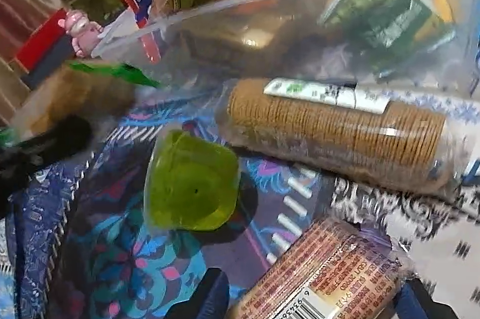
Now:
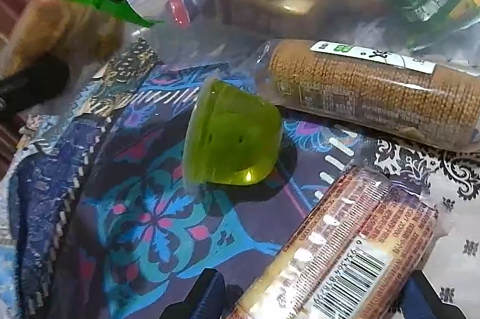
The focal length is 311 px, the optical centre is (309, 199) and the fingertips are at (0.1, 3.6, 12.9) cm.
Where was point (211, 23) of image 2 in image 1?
[181, 57]
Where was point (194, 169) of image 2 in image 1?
[154, 219]
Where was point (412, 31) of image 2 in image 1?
[377, 56]
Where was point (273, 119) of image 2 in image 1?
[229, 165]
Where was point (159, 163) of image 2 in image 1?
[135, 202]
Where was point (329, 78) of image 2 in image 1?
[283, 120]
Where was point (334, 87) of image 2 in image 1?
[287, 130]
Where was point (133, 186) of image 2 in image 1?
[113, 225]
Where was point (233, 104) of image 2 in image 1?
[188, 155]
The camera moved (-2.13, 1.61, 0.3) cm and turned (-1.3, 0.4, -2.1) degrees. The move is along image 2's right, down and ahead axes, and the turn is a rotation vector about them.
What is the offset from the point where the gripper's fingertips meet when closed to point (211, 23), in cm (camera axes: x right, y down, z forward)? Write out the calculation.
Match in image 1: (181, 57)
Lens distortion: too large to triangulate
Depth by eye: about 17.2 cm
Right of the camera: about -6.4 cm
Down from the camera: about -11.5 cm
Offset = (right, down, depth) - fingertips = (-6.4, -11.5, 17.2) - (0.1, 3.6, 12.9) = (-6.5, -15.1, 4.3) cm
Would the fingertips close on that exact spot? no
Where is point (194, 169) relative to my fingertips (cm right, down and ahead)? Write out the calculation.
Match in image 1: (154, 219)
Lens distortion: too large to triangulate
Depth by eye: about 12.5 cm
Right of the camera: about -4.9 cm
Down from the camera: about -1.3 cm
Offset = (right, down, depth) - fingertips = (-4.9, -1.3, 12.5) - (0.1, 3.6, 12.9) = (-5.0, -4.9, -0.4) cm
Would the fingertips close on that exact spot? no
